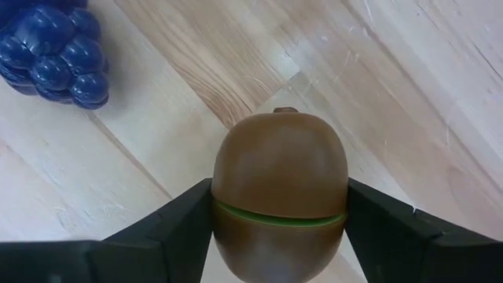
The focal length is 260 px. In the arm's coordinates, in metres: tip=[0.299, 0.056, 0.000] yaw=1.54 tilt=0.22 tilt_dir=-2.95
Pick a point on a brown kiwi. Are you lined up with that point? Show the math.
Brown kiwi: at (280, 200)
Spot straight below the gripper: (277, 186)
Error right in the picture ≈ -0.001 m
Error up in the picture ≈ 0.005 m (measured in the arm's xy plane; from this camera angle, the point appears below the landing spot)
Picture right, in the arm's axes = (cos(yaw), sin(yaw)) = (cos(1.54), sin(1.54)) = (0.031, 1.000)
Picture up, in the arm's axes = (-sin(yaw), cos(yaw)) = (-1.000, 0.031)
Move = error right * picture right + error up * picture up = -0.001 * (0.031, 1.000) + 0.005 * (-1.000, 0.031) = (-0.005, -0.001) m
Goal = tip + move = (0.299, 0.056) + (-0.005, -0.001) = (0.294, 0.055) m
Length of the move = sqrt((-0.005)^2 + (-0.001)^2) = 0.005 m
Lined up (within 0.02 m)? 0.005 < 0.02, so yes
